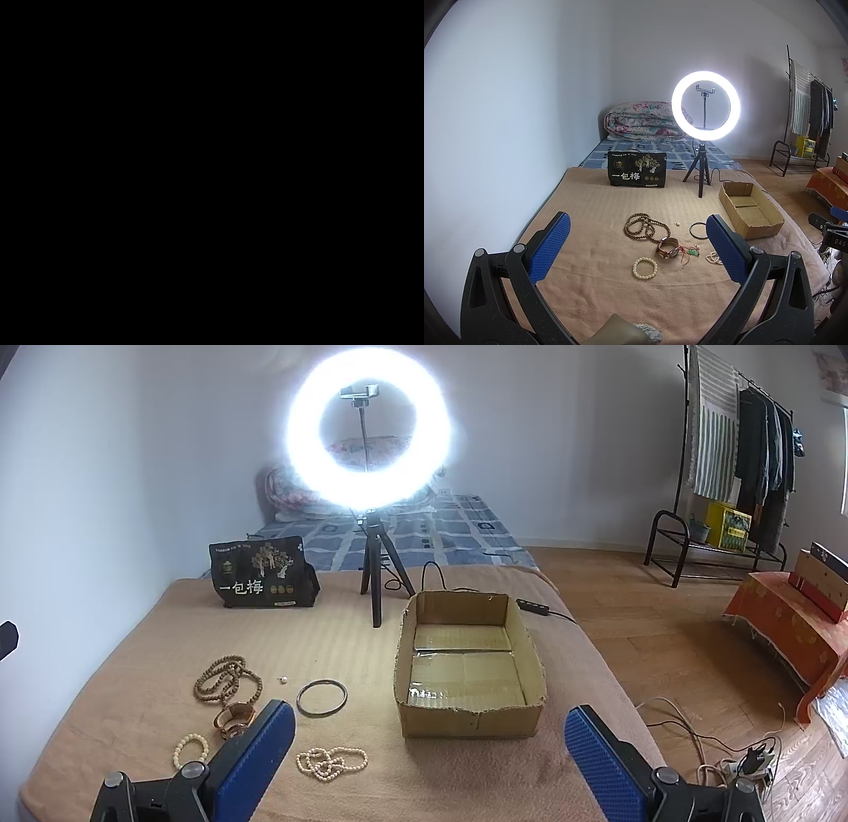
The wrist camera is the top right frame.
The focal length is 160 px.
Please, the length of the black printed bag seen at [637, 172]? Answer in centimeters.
24cm end to end.
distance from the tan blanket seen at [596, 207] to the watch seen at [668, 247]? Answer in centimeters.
It's about 28cm.
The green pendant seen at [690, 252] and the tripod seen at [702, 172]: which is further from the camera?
the tripod
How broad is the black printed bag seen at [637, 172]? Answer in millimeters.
Roughly 147mm.
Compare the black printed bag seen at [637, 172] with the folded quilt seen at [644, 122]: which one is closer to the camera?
The black printed bag is nearer.
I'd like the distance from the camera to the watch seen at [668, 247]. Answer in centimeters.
Approximately 39cm.
